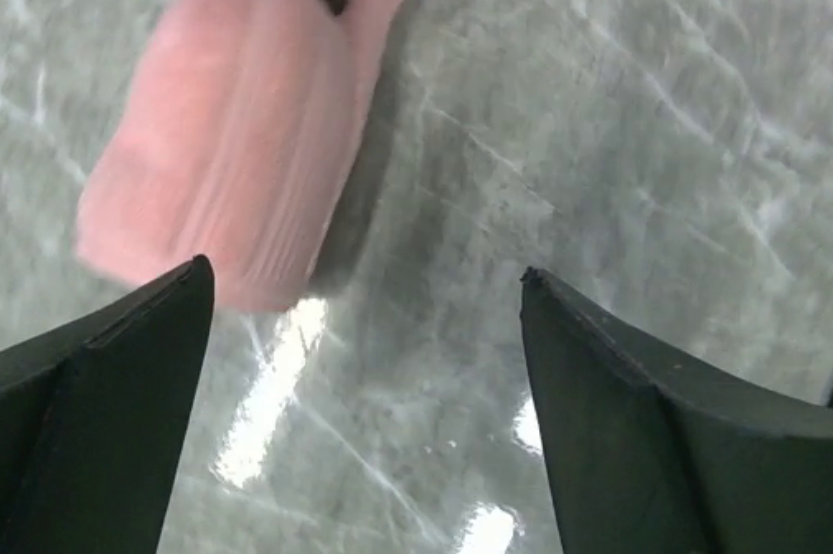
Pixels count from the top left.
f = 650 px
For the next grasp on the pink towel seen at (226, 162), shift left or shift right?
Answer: Looks like left.
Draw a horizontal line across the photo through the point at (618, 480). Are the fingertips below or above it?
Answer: In the photo, the fingertips are above the point at (618, 480).
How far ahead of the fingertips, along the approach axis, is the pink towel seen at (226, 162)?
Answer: About 5 centimeters along the axis.
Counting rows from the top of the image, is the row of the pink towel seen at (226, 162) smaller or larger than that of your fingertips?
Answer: The row number is smaller for the pink towel seen at (226, 162).
